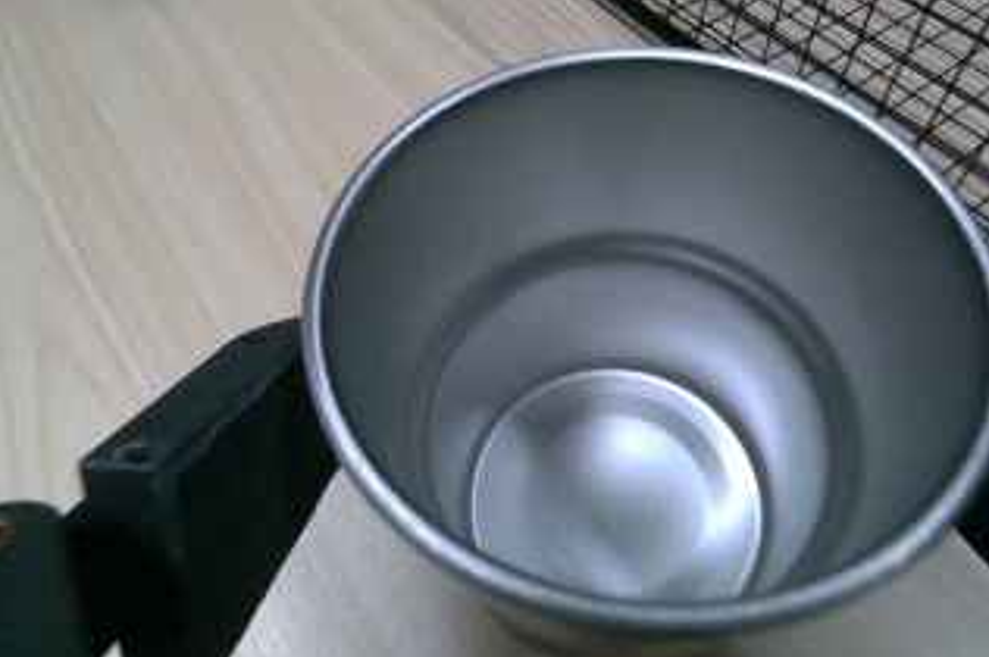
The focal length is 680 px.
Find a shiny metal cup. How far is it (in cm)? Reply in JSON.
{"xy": [661, 345], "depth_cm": 11.8}
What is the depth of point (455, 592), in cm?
13.7
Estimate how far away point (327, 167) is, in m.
0.207
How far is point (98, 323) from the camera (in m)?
0.176
